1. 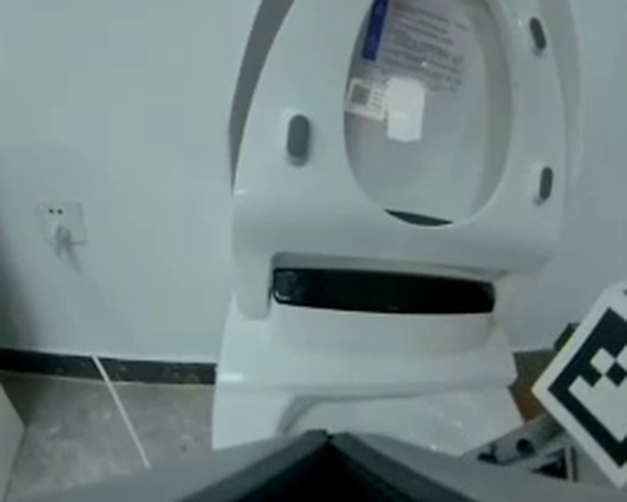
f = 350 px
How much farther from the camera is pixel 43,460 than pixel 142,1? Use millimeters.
210 mm
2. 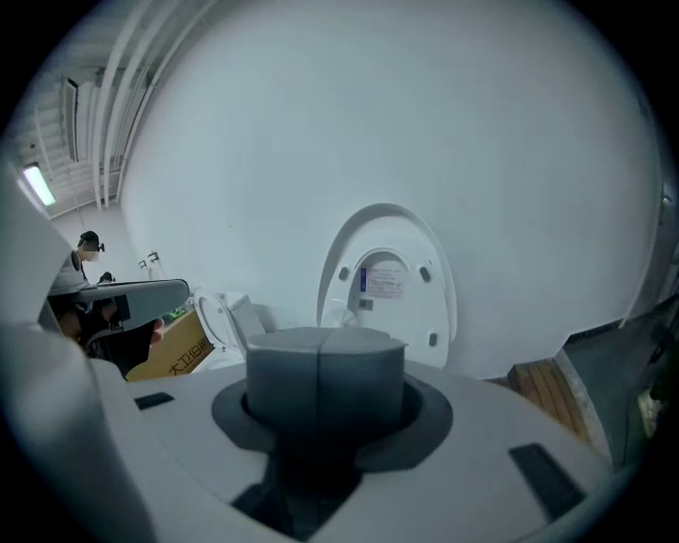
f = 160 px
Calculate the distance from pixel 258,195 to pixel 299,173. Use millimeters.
213 mm
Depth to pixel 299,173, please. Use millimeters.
502 mm
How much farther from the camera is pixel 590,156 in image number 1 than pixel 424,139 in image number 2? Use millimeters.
252 mm
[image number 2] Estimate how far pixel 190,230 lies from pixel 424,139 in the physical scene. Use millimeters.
1337 mm
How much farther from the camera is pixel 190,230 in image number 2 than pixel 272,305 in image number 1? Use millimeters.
443 mm
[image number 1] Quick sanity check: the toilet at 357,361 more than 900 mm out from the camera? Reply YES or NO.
NO
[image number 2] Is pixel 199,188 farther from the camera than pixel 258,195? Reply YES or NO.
YES
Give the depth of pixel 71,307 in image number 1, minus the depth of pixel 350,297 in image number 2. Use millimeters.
158 mm
